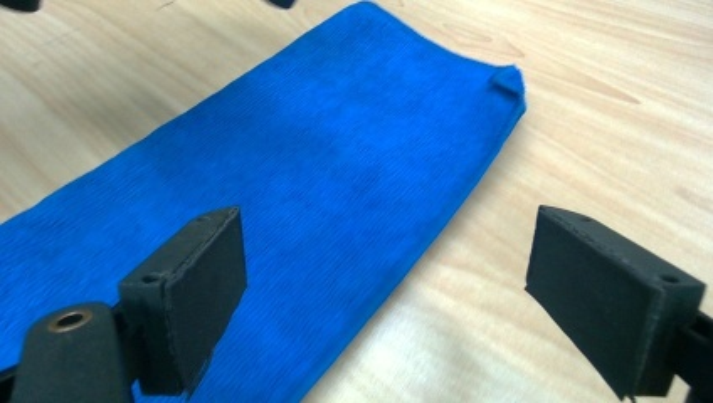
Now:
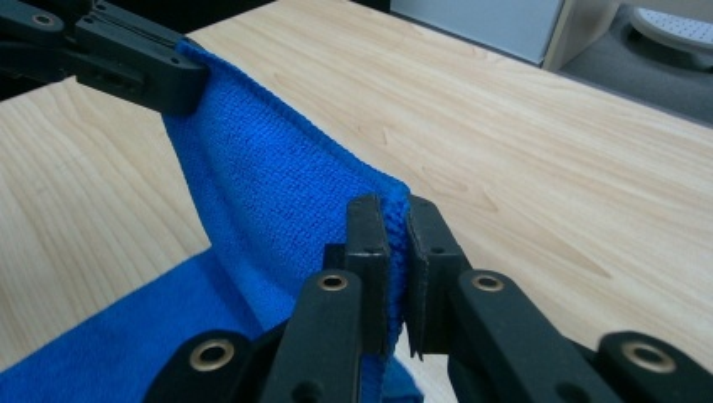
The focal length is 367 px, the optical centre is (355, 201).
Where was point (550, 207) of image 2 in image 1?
[575, 51]
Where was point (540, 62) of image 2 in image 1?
out of view
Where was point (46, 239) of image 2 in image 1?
[55, 105]
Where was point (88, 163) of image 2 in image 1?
[83, 38]
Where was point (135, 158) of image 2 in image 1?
[135, 31]
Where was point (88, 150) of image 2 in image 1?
[79, 26]
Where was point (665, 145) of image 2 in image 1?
out of view
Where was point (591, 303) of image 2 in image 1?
[622, 123]
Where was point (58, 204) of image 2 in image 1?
[59, 74]
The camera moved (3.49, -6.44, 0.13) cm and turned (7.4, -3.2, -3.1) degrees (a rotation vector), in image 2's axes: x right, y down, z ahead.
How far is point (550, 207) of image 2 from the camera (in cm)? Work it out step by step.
In image 1: (575, 51)
Lens distortion: small
Corrected for the turn = (575, 51) rotated by (-7.4, 3.2, 3.1) degrees = (600, 112)
Parallax in y = 112 − 207 = -95 px
Pixels from centre = 112 − 201 = -89 px
Depth = (focal length × move down − pixels from centre × move ahead) / parallax = (367 × (-6.44) − (-89) × 0.13) / (-95) = (-2363.48 − (-11.57)) / (-95) = -2351.91 / (-95) = 24.8 cm
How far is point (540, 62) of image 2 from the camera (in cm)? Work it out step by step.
In image 1: out of view, so can't triangulate
Estimated depth ≈ 134.2 cm
